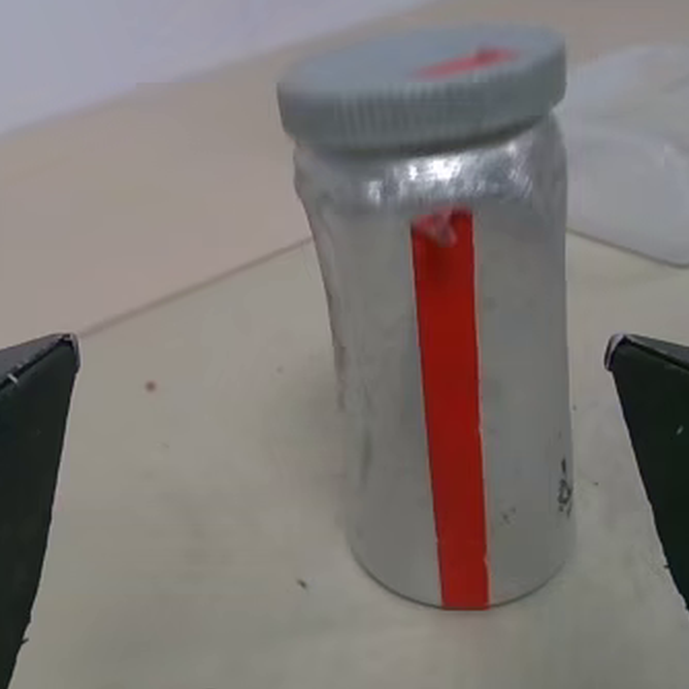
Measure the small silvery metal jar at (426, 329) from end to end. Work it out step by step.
Actual size: about 11.7 cm
Endpoints: (420, 32), (432, 603)
Apparent size = sqrt((432 - 420)^2 + (603 - 32)^2) = 571 px
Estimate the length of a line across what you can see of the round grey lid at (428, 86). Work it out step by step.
Actual size: about 4.8 cm
Endpoints: (279, 104), (563, 70)
Apparent size = sqrt((563 - 279)^2 + (104 - 70)^2) = 286 px
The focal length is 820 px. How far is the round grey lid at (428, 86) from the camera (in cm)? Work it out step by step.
Distance from the camera = focal length * actual size / apparent size = 820 * 4.8 / 286 = 13.8 cm
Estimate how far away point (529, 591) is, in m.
0.17
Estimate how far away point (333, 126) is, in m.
0.13
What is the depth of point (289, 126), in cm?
14.4
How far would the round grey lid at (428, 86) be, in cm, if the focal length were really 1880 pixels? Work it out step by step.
Distance from the camera = focal length * actual size / apparent size = 1880 * 4.8 / 286 = 31.6 cm
